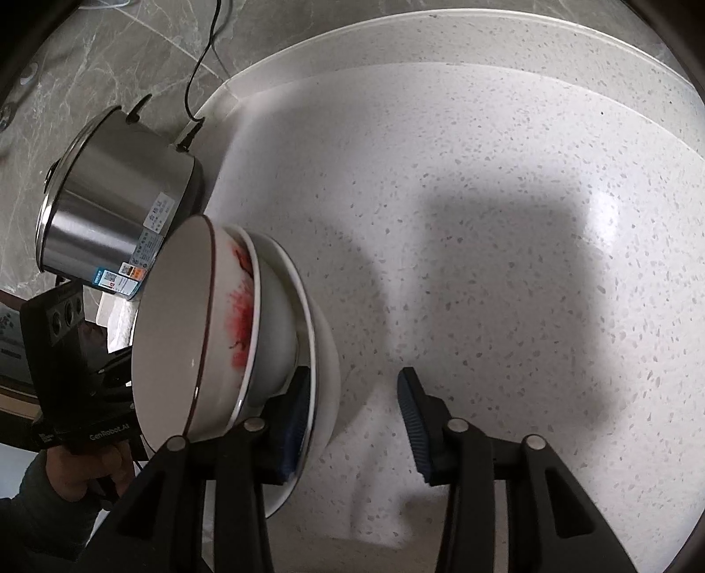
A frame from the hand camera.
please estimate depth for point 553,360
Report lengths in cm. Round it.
10 centimetres.

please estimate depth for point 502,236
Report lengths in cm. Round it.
13 centimetres.

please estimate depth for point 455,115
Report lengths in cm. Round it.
17 centimetres.

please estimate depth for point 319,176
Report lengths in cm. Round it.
23 centimetres.

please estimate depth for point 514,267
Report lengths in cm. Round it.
13 centimetres.

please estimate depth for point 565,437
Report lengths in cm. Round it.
9 centimetres.

